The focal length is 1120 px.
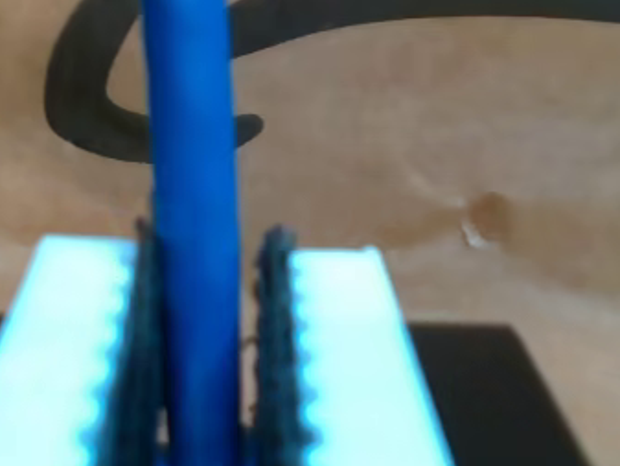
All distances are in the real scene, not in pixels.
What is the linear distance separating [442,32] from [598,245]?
6.9 centimetres

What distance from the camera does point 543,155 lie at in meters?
0.280

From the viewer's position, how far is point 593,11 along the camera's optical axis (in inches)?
10.52

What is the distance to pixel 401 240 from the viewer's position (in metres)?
0.291

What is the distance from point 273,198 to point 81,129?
51mm

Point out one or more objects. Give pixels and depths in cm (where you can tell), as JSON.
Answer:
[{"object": "blue cable", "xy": [184, 150]}, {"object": "brown paper", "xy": [591, 299], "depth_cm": 29.6}]

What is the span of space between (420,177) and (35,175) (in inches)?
3.78

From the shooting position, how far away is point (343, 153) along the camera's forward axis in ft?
0.918

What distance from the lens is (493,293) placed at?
0.296 m

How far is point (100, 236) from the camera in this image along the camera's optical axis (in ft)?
0.934

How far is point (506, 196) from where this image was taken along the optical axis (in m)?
0.285

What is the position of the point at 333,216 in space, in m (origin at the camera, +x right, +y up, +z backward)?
(0.006, 0.004, -0.287)

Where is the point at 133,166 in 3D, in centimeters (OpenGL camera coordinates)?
(-4.4, 1.7, -27.7)

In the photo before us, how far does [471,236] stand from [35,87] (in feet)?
0.377

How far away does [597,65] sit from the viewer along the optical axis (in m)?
0.272
